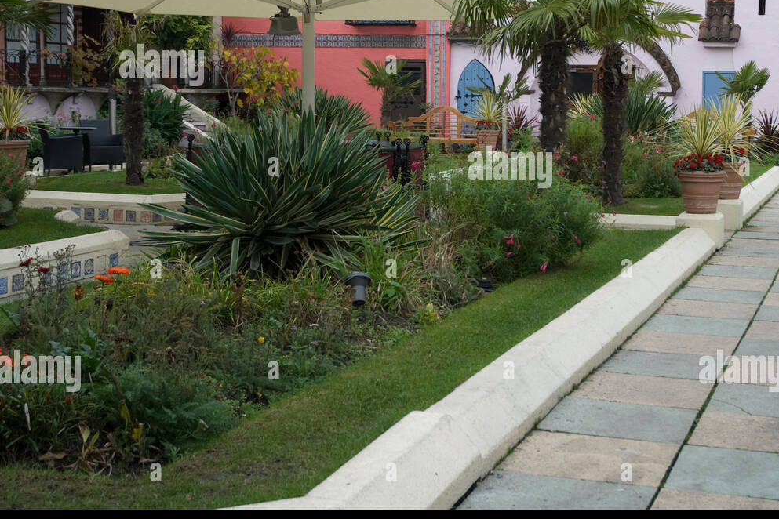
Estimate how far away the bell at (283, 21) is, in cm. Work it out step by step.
Opposite edges: (267, 31), (300, 31)
Actual size ≈ 31.2 cm
Apparent size = 300 - 267 = 33 px
Focal length ≈ 990 px
Distance from the camera = focal length × actual size / apparent size = 990 × 31.2 / 33 = 936.0 cm
